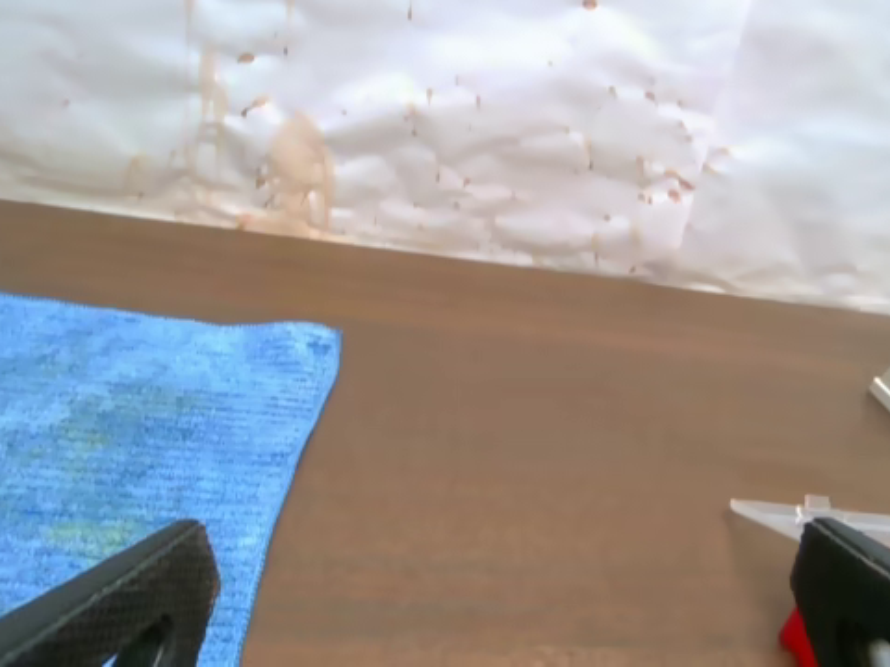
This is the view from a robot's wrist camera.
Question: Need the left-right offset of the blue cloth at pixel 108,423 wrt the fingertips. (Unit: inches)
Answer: 9.0 left

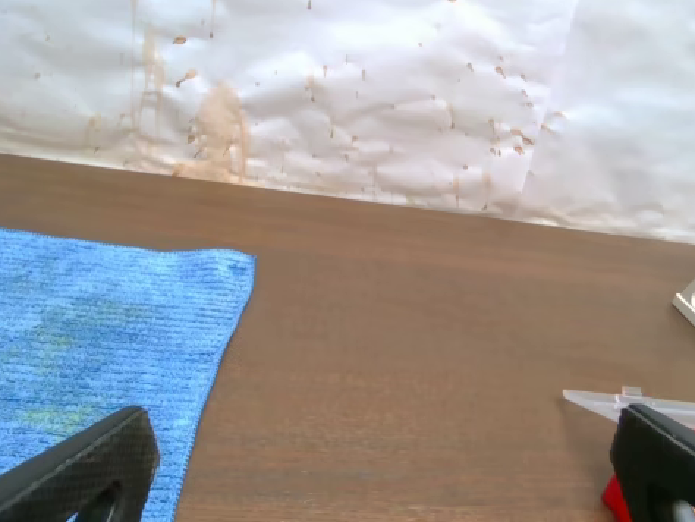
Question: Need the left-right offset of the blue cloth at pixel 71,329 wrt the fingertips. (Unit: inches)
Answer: 9.0 left

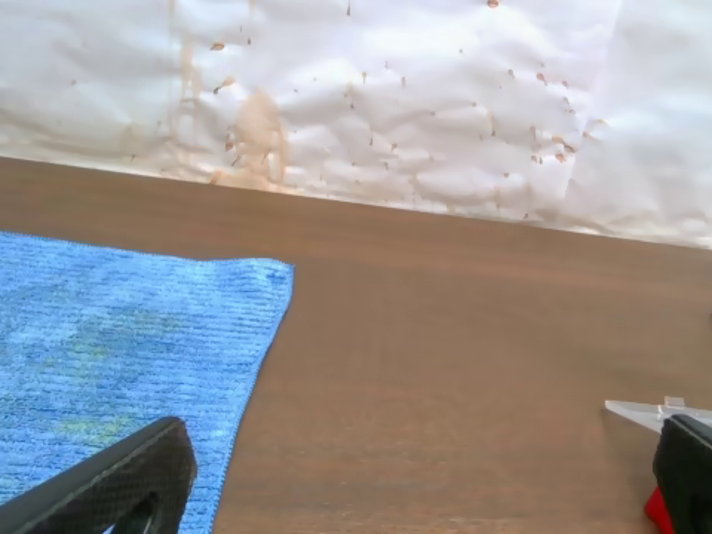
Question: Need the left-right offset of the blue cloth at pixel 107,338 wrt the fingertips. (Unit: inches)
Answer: 9.0 left

